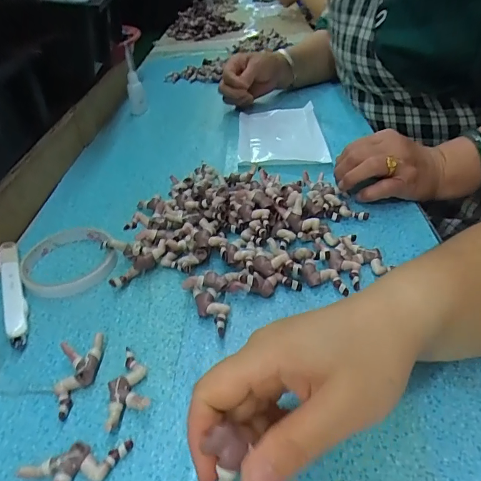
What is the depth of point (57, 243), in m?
0.36
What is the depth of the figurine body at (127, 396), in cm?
26.5
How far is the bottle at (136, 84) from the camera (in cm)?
69.0
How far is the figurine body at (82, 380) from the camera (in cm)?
27.2
